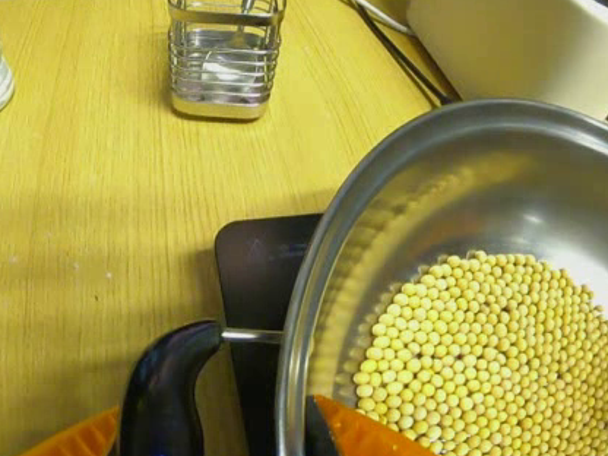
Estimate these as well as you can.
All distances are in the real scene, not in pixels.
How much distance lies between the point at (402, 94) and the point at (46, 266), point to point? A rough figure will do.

The segment joining the point at (402, 94) and the point at (46, 266) has a length of 329 millimetres.

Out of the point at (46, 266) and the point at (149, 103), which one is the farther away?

Of the pair the point at (46, 266) and the point at (149, 103), the one farther out is the point at (149, 103).

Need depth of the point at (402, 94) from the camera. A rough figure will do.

The distance from the camera to the point at (402, 94) is 399 millimetres.

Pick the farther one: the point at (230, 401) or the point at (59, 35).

Of the two, the point at (230, 401) and the point at (59, 35), the farther is the point at (59, 35).

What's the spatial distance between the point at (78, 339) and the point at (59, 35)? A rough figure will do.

The Euclidean distance from the point at (78, 339) to the point at (59, 35) measures 329 millimetres.

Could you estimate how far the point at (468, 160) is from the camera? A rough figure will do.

The point at (468, 160) is at a depth of 204 millimetres.

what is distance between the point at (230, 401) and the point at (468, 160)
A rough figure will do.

The distance from the point at (230, 401) to the point at (468, 160) is 175 millimetres.

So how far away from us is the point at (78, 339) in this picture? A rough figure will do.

In camera coordinates, the point at (78, 339) has a depth of 226 millimetres.

